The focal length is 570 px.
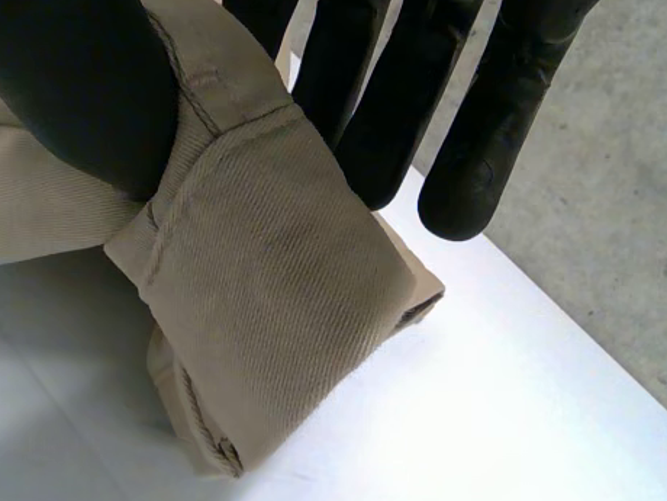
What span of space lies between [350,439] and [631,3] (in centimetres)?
51.0

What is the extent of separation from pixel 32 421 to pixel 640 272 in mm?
597

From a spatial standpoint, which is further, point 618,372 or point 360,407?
point 618,372

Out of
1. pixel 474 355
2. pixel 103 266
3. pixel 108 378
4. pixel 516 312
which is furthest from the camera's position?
pixel 516 312

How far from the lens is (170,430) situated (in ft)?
0.722

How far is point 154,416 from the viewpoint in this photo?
22.0 cm

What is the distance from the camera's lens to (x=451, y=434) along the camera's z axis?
1.117 feet

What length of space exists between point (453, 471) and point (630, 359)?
0.408m

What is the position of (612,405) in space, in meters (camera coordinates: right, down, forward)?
(0.249, 0.139, 0.541)

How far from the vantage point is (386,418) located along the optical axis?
0.312m

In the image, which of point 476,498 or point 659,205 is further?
point 659,205

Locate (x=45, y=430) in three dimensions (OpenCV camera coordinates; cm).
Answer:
(-9.8, 6.1, 18.8)

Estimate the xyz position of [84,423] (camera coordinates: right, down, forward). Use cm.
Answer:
(-8.9, 6.2, 19.9)

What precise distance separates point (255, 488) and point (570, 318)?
51.2 centimetres

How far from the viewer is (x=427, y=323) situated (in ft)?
1.374

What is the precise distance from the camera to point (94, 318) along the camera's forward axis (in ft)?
0.760

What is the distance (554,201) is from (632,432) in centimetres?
23.7

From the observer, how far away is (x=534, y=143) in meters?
0.626

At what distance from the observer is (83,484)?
184 millimetres

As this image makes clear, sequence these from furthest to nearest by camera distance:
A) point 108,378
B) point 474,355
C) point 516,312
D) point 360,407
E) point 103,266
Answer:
point 516,312 → point 474,355 → point 360,407 → point 103,266 → point 108,378

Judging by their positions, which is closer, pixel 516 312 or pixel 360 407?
pixel 360 407

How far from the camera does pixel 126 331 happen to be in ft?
0.781

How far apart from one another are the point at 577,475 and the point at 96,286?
0.338 metres
